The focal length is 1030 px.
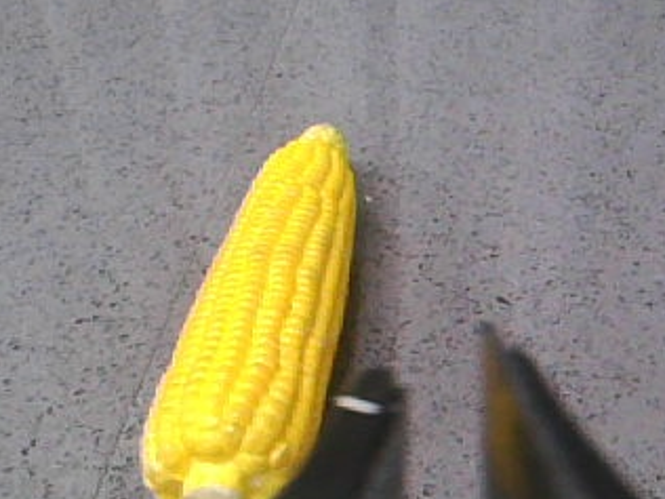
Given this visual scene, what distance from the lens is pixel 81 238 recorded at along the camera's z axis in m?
0.429

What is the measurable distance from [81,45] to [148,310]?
0.208 metres

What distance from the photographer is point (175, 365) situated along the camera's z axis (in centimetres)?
32.2

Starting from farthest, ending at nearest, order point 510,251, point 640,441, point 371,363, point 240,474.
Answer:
1. point 510,251
2. point 371,363
3. point 640,441
4. point 240,474

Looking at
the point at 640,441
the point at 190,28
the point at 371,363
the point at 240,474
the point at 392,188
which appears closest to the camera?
the point at 240,474

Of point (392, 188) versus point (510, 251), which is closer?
point (510, 251)

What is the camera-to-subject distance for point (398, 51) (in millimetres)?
530

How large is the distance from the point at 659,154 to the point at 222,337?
23.3cm

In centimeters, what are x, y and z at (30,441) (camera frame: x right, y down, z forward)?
(-9.7, 6.1, 35.5)

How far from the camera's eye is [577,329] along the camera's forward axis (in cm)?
37.7

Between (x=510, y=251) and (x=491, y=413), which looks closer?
(x=491, y=413)

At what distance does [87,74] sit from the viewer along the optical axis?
20.64 inches

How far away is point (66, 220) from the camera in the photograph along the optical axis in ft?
1.440

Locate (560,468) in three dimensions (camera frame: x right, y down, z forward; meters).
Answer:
(0.019, 0.018, 0.088)

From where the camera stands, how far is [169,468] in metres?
0.302

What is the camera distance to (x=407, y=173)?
0.452 m

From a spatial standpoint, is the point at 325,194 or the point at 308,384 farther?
the point at 325,194

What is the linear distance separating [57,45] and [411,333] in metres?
0.276

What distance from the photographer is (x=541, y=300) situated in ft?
1.276

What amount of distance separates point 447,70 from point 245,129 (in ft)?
0.354

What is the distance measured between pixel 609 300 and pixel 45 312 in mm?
210

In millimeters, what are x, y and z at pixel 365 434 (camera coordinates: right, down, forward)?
(3, 17, 96)
